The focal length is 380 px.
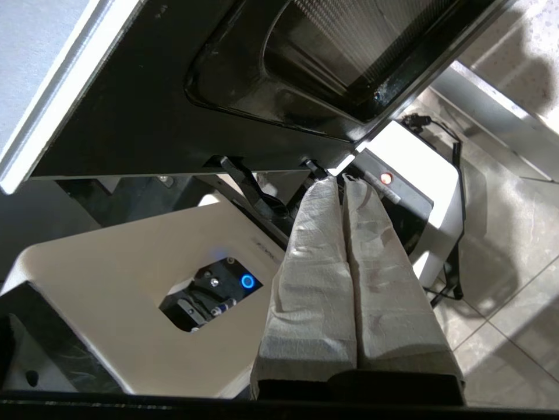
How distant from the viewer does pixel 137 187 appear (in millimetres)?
494

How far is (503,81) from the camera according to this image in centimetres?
27.6

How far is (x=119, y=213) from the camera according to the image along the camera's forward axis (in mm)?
513

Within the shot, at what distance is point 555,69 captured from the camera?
0.259m
